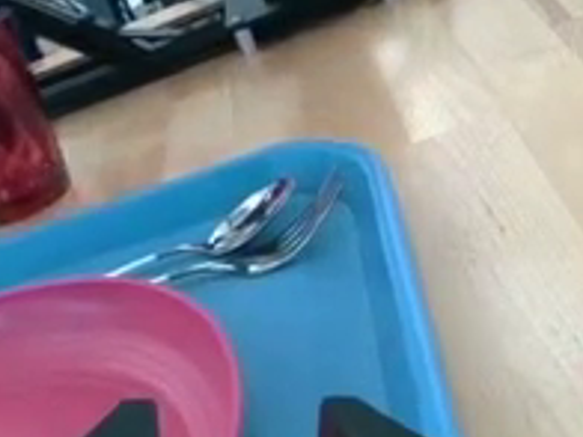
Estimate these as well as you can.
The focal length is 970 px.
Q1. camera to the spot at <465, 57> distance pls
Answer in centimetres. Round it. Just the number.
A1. 58

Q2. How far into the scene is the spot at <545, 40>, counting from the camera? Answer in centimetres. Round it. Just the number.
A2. 56

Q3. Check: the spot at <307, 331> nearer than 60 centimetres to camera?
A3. Yes.

